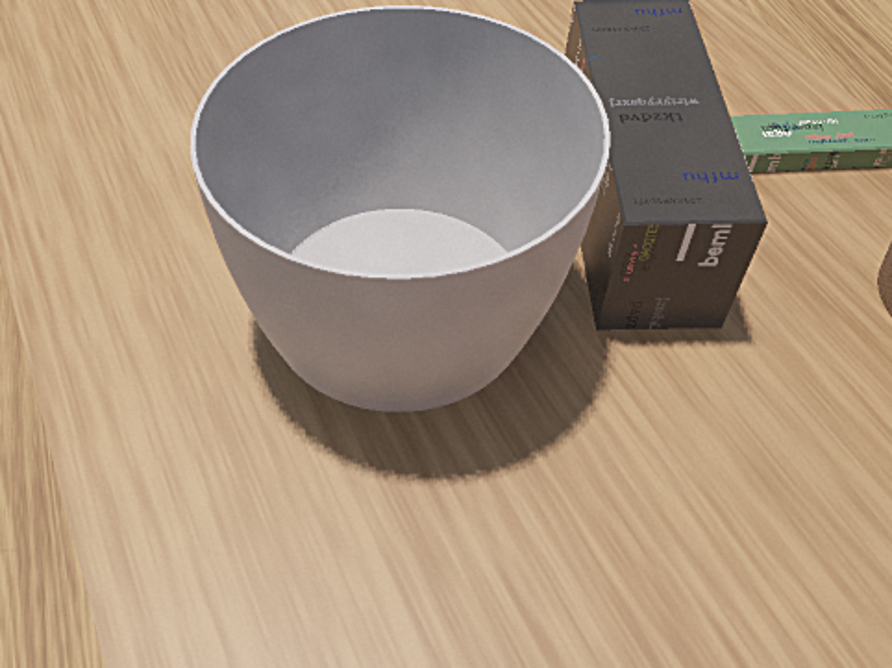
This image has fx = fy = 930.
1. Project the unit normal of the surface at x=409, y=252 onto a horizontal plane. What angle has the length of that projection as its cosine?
90 degrees
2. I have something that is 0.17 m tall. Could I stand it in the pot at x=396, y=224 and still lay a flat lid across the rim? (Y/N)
N
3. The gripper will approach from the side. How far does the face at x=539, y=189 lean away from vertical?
12 degrees
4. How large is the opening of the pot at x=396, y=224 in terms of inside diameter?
0.12 m
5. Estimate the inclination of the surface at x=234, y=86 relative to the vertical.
2 degrees
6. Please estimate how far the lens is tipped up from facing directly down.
39 degrees
